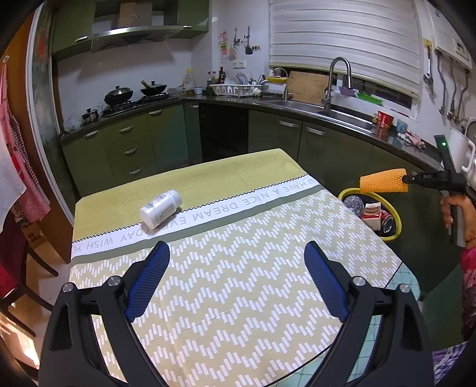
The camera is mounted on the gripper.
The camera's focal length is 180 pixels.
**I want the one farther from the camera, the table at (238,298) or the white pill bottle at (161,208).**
The white pill bottle

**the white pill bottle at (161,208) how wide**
0.046 metres

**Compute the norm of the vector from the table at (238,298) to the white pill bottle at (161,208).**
0.209 metres

